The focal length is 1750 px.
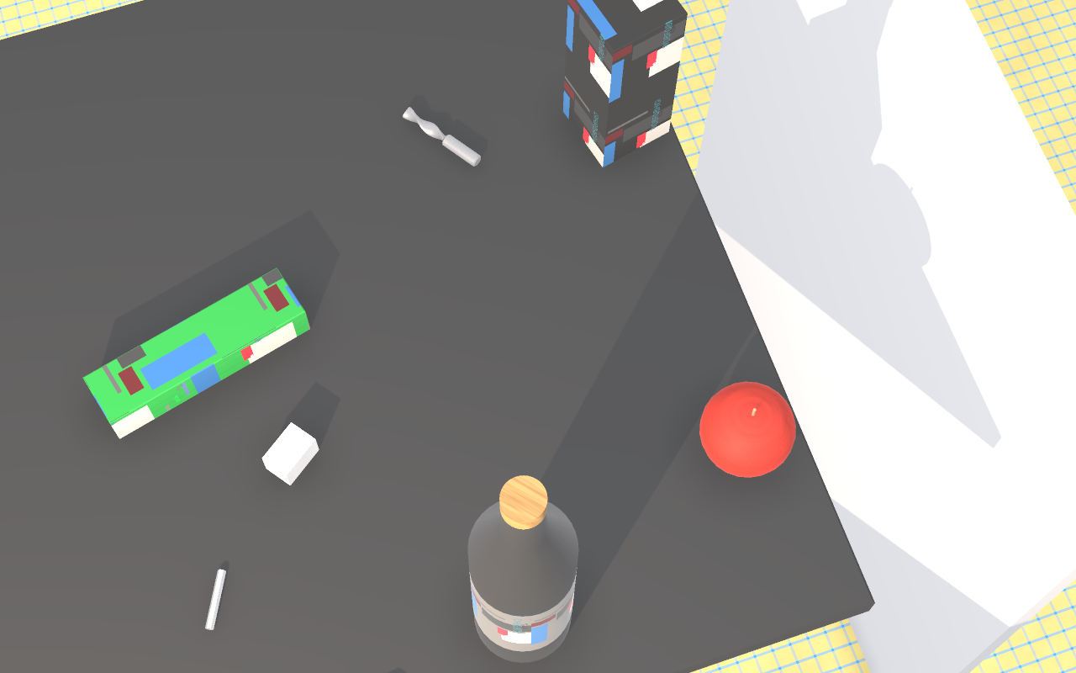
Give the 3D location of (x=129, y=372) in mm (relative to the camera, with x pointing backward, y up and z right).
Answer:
(-1401, -29, -327)

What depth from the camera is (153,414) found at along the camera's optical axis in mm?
1416

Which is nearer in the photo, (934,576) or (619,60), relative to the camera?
(619,60)

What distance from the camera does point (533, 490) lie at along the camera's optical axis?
42.93 inches

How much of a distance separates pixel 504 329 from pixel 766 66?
591mm

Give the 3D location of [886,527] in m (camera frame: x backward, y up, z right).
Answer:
(-1.981, -0.217, 0.395)

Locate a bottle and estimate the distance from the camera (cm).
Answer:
[523,573], 115.7 cm

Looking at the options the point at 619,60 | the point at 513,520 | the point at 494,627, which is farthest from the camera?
the point at 619,60

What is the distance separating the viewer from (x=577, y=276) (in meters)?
1.479

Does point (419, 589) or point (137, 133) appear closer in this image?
point (419, 589)

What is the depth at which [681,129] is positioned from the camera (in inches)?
99.96

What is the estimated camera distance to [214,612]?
1.359m

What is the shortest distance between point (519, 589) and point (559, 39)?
0.592 meters

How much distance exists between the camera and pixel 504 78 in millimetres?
1553

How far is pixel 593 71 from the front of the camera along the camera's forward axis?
141.3cm

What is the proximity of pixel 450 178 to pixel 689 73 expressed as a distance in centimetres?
113.2

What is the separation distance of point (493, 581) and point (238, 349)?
0.353m

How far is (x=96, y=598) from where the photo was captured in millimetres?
1368
